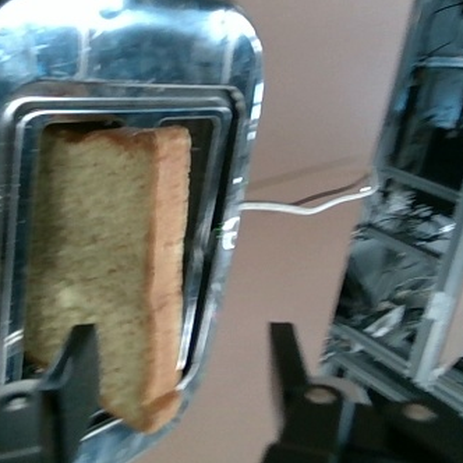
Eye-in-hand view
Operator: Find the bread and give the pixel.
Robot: (112, 268)
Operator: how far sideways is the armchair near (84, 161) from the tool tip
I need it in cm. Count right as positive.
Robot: Not visible
